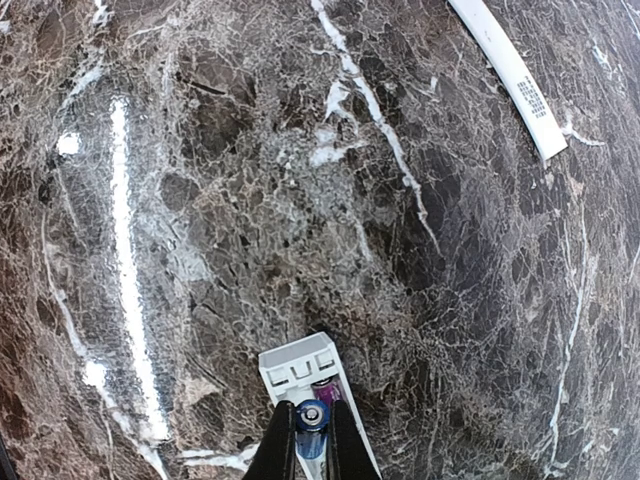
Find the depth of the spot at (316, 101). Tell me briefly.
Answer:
The camera is 14.8 cm from the spot at (316, 101).
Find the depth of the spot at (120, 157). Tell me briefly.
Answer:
The camera is 13.2 cm from the spot at (120, 157).
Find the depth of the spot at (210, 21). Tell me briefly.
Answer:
The camera is 14.2 cm from the spot at (210, 21).
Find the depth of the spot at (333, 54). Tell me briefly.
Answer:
The camera is 15.1 cm from the spot at (333, 54).
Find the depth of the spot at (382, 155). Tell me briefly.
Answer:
The camera is 15.2 cm from the spot at (382, 155).
